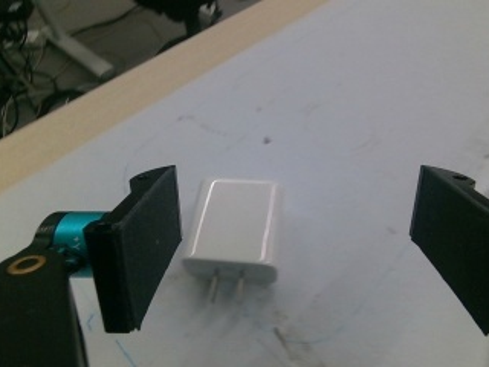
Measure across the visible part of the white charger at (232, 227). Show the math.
True size ≈ 5.2 cm
Edge pixels: (229, 278), (235, 179)
Size in the image = √((235 − 229)² + (278 − 179)²) = 99 px
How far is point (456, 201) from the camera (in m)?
0.088
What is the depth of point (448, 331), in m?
0.156
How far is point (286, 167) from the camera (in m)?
0.218
